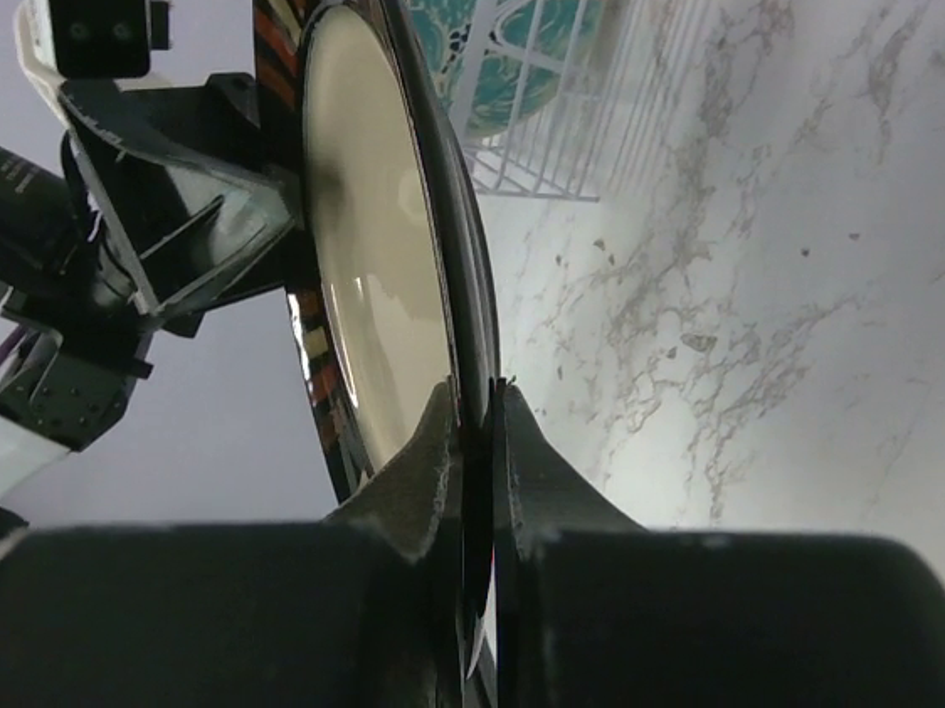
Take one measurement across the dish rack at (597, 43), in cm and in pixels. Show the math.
True size ≈ 12.2 cm
Edge pixels: (474, 12), (688, 67)
Size in the image = sqrt((688 - 474)^2 + (67 - 12)^2) = 221 px
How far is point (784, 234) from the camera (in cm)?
27.2
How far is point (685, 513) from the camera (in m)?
0.303
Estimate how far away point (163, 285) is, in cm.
25.5
